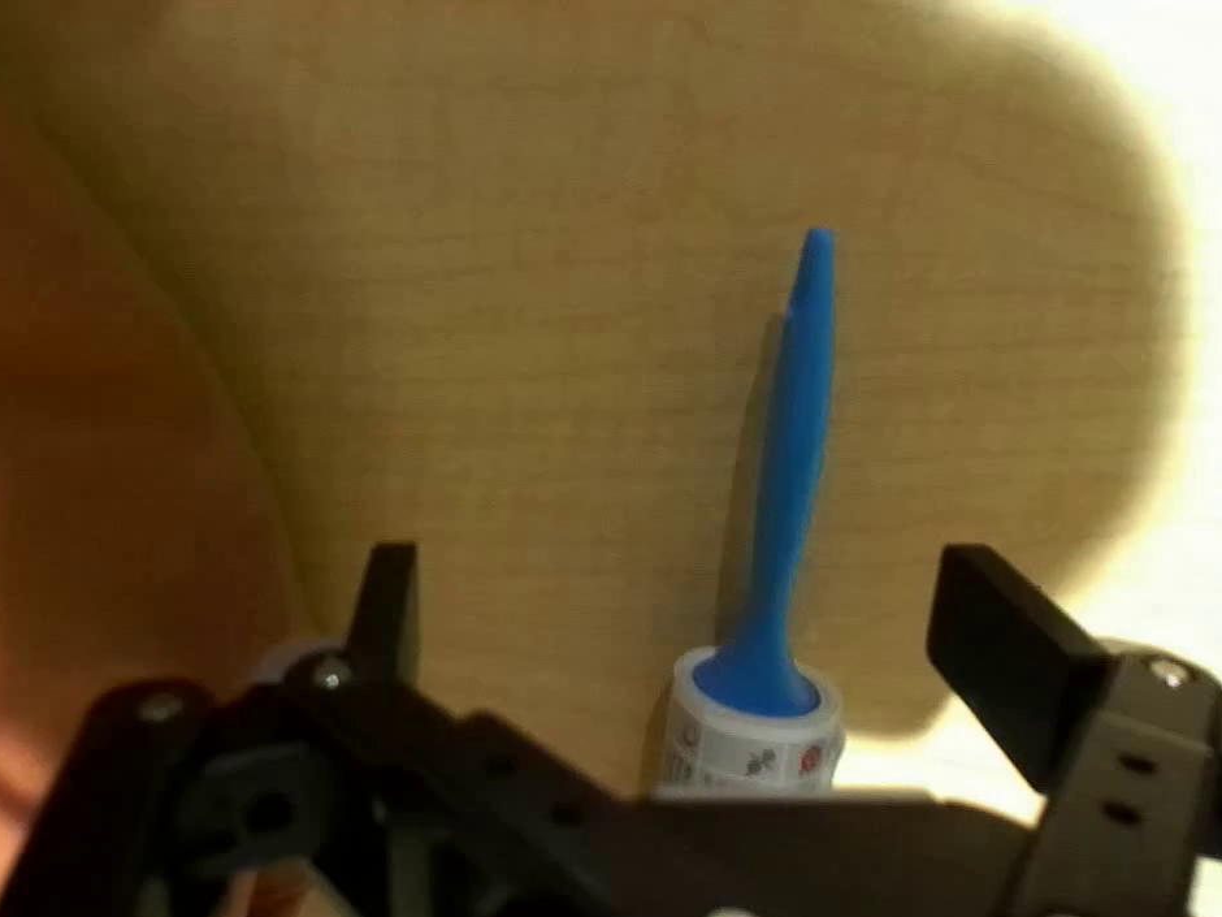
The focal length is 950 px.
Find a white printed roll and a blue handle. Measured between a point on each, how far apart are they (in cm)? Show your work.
White printed roll: at (737, 756), depth: about 18.1 cm
Blue handle: at (749, 678), depth: about 18.9 cm
Difference across the image: about 1.4 cm
Depth difference = 18.9 - 18.1 = 0.8 cm
Total distance = sqrt(difference across the image^2 + depth difference^2) = sqrt(1.4^2 + 0.8^2) = 1.6 cm
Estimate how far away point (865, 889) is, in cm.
8.4
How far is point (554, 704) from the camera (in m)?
0.208
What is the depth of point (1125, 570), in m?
0.206
